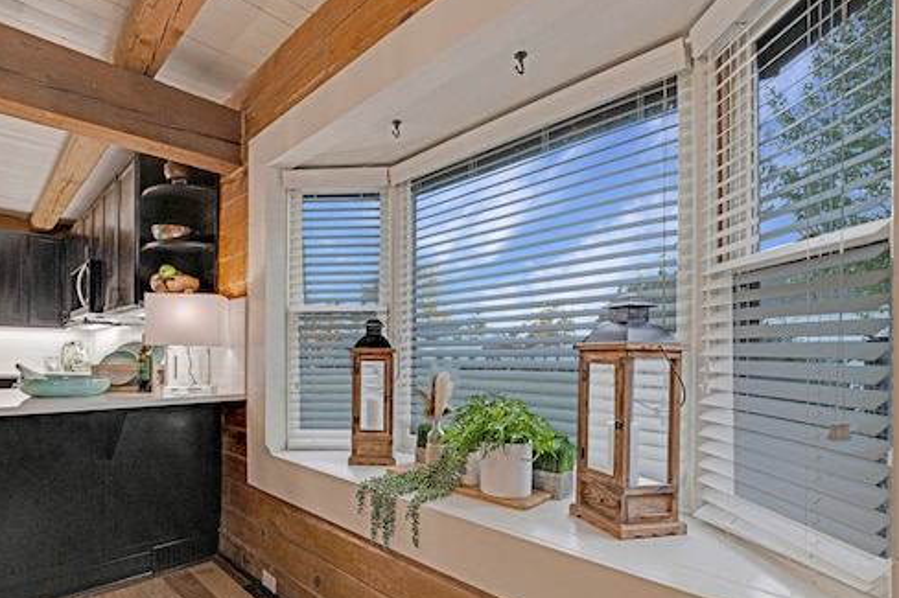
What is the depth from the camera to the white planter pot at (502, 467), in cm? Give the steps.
Opposite edges: (506, 443), (505, 498)
Physical size across the view: about 16.6 cm
Size in the image = sqrt((506 - 505)^2 + (498 - 443)^2) = 55 px
Focal length: about 510 px
Depth = focal length * physical size / size in the image = 510 * 16.6 / 55 = 153.9 cm
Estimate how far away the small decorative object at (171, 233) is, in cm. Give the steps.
Opposite edges: (151, 231), (191, 231)
Physical size across the view: about 23.7 cm
Size in the image = 191 - 151 = 40 px
Depth = focal length * physical size / size in the image = 510 * 23.7 / 40 = 302.2 cm
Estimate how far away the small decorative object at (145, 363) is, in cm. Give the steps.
Opposite edges: (144, 334), (144, 392)
Physical size across the view: about 34.9 cm
Size in the image = 392 - 334 = 58 px
Depth = focal length * physical size / size in the image = 510 * 34.9 / 58 = 306.9 cm
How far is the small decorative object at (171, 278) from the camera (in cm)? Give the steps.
Opposite edges: (149, 280), (199, 280)
Physical size across the view: about 28.8 cm
Size in the image = 199 - 149 = 50 px
Depth = focal length * physical size / size in the image = 510 * 28.8 / 50 = 293.8 cm
